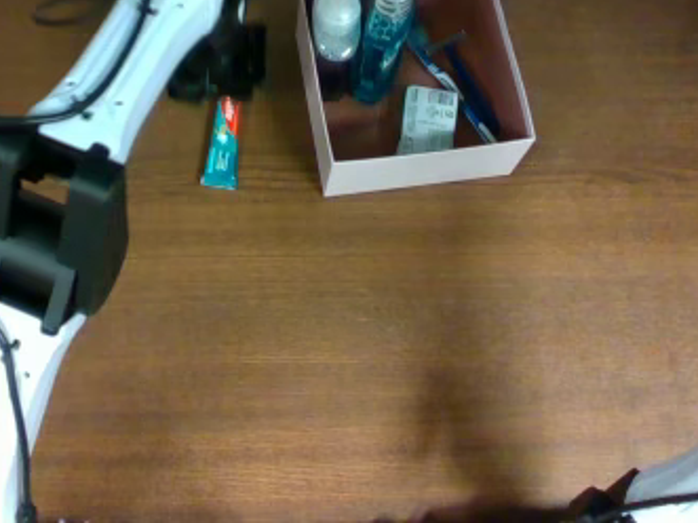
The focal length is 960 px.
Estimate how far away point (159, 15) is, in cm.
63.6
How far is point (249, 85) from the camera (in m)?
0.839
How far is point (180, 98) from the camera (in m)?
0.862
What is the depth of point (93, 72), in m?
0.607
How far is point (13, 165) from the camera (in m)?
0.569
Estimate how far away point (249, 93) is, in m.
0.858
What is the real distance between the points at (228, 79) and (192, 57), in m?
0.047
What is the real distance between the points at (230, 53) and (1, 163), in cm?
29.3
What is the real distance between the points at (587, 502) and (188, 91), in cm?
45.5
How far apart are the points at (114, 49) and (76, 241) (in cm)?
12.7
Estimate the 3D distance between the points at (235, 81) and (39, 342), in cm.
31.4
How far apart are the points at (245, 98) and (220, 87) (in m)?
0.028
